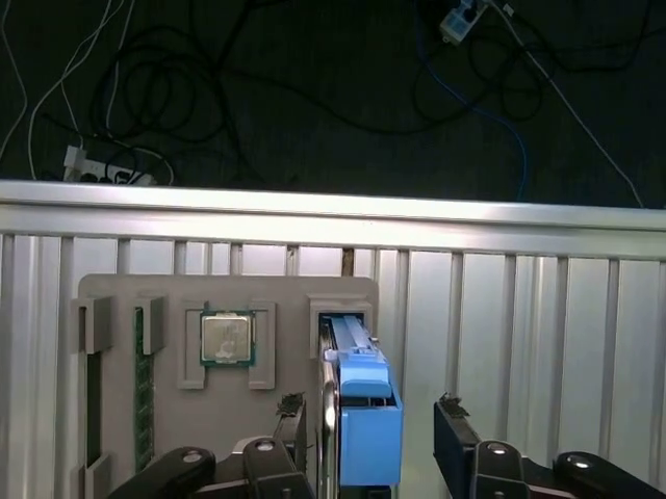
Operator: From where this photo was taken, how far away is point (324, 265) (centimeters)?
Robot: about 29.3 cm
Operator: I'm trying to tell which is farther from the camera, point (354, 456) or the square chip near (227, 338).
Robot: the square chip near (227, 338)
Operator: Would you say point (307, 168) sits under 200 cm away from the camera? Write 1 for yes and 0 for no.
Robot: 1
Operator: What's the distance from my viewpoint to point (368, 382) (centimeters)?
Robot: about 13.4 cm
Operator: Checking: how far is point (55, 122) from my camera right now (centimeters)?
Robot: about 109.0 cm
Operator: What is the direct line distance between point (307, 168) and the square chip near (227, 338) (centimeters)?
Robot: about 86.4 cm
